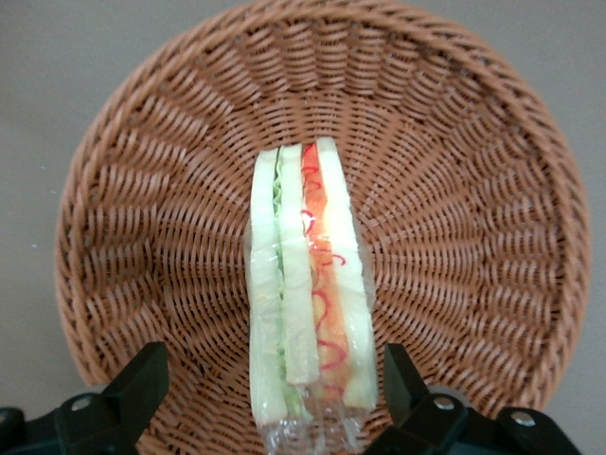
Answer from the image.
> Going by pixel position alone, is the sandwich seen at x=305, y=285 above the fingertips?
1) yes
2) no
1
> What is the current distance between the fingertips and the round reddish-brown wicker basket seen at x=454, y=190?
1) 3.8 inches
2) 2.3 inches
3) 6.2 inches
3
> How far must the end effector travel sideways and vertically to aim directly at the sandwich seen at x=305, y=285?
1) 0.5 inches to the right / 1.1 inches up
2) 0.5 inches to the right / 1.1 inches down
1
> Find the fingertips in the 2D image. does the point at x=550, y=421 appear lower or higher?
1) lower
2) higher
1
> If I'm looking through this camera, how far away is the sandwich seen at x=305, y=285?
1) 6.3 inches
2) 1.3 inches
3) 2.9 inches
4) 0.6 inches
1
